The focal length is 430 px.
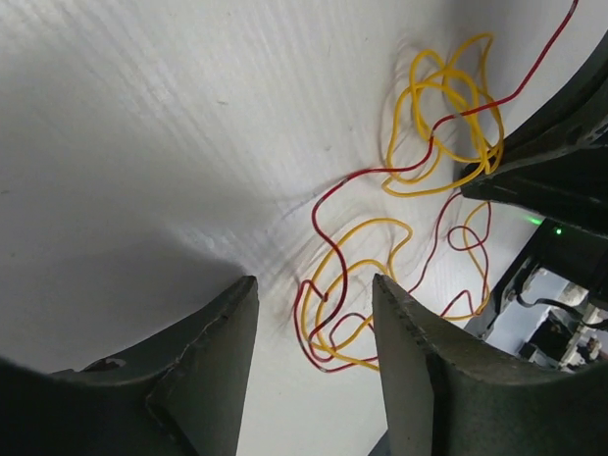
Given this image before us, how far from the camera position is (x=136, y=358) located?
7.6 centimetres

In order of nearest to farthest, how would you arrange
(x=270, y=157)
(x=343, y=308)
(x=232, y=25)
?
(x=232, y=25), (x=270, y=157), (x=343, y=308)

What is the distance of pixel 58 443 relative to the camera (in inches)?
1.69

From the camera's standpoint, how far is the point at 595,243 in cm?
43.1

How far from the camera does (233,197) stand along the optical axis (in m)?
0.13

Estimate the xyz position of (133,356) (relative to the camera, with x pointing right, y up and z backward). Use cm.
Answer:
(-3.1, -2.3, -7.7)

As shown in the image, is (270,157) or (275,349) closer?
(270,157)

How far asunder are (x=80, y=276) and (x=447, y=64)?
154 millimetres

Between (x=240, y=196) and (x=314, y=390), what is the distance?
14.3 centimetres

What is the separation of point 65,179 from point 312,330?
132 mm

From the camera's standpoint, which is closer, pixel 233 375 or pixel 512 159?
pixel 233 375

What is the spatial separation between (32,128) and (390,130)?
12.2 centimetres

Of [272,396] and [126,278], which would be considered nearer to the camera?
[126,278]

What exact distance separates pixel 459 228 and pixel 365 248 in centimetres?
10.2

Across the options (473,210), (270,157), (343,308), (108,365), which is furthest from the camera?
(473,210)

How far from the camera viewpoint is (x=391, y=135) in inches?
6.68

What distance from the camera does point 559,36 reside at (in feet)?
0.79

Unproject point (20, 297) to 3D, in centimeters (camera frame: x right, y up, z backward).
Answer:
(-6.4, -1.6, -9.8)

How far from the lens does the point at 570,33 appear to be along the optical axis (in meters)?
0.25

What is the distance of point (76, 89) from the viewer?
0.282ft

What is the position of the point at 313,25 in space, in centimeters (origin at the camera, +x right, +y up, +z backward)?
(0.3, 5.6, -11.8)

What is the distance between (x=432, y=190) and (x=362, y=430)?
213 mm

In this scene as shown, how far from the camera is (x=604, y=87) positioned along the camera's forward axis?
0.16 metres
